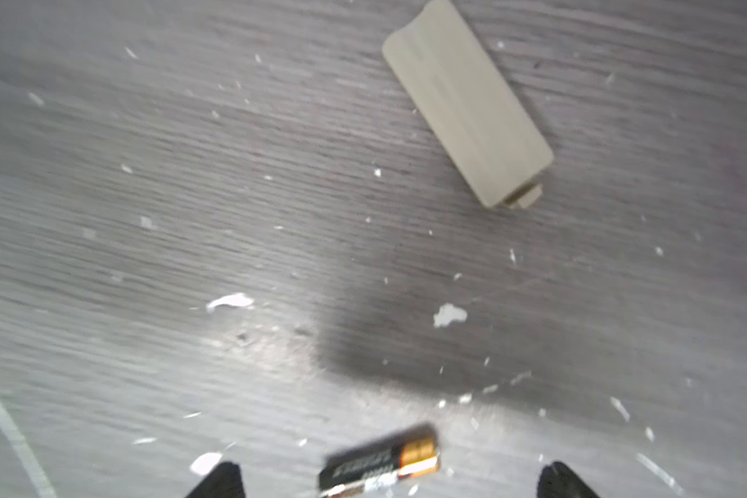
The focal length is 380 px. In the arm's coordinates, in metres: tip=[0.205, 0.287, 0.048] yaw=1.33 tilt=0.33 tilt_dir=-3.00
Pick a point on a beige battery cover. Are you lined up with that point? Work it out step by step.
Beige battery cover: at (471, 109)
Where the gripper would land: (402, 399)
Offset right in the image ≈ 0.019 m
Offset up in the image ≈ 0.089 m
Image right, in the arm's axes = (cos(yaw), sin(yaw)) = (cos(1.33), sin(1.33)) = (0.238, 0.971)
Image up, in the arm's axes = (-sin(yaw), cos(yaw)) = (-0.971, 0.238)
Move = offset right · image right + offset up · image up = 0.019 · (0.238, 0.971) + 0.089 · (-0.971, 0.238) = (-0.082, 0.040) m
New position = tip + move = (0.205, 0.287) + (-0.082, 0.040) = (0.123, 0.327) m
Length of the move = √((-0.082)² + 0.040²) = 0.091 m
Lined up (within 0.02 m)? 0.091 ≥ 0.02, so no
